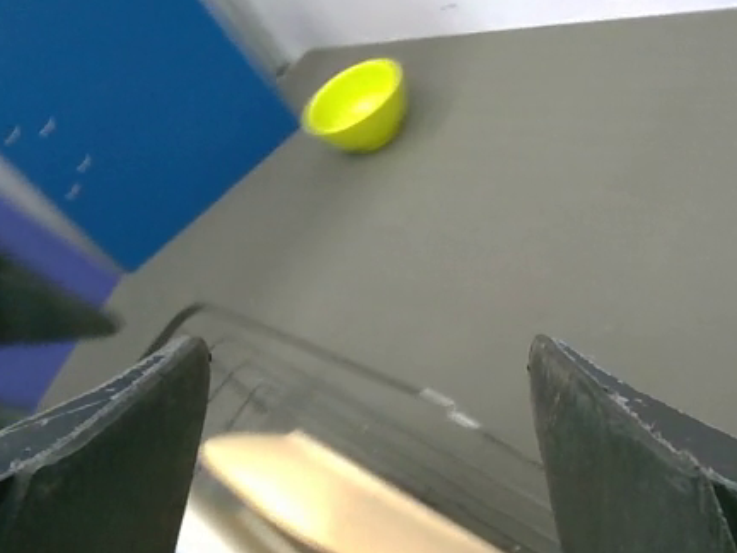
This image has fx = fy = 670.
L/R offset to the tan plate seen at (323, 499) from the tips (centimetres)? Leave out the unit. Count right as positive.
-1.9
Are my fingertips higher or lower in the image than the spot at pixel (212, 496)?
higher
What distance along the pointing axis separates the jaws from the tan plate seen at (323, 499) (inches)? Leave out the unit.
0.3
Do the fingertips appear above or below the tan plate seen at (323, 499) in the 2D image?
above
